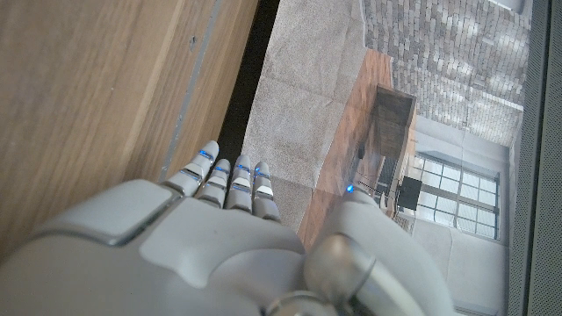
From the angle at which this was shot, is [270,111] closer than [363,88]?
Yes

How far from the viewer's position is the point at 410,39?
0.558 metres

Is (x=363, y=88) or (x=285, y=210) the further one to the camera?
(x=363, y=88)

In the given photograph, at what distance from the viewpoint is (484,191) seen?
55.0cm

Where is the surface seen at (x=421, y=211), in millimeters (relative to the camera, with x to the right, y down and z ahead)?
(385, 122, 520)

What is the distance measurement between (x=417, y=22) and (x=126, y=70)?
0.740m

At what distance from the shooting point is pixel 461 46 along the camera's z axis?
1.908 feet

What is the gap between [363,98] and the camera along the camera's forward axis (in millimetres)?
522

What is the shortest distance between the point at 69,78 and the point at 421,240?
68.1 cm

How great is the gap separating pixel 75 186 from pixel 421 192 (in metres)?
0.659

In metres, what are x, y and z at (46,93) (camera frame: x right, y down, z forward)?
(-0.115, -0.032, 0.097)

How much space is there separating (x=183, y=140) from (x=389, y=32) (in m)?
0.610

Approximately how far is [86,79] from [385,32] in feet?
2.193

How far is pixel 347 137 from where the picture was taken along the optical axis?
1.663 ft

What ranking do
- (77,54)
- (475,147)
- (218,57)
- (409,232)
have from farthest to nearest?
(475,147)
(409,232)
(218,57)
(77,54)

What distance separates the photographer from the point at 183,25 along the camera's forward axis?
0.656ft

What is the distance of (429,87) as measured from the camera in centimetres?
55.4

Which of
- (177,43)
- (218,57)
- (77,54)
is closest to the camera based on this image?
(77,54)

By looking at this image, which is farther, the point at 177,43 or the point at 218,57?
the point at 218,57

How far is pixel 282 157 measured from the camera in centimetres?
47.9

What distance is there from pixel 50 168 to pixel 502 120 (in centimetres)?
93.3

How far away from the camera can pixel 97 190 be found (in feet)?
0.485

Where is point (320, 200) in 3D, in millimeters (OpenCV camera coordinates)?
(109, 87, 483)
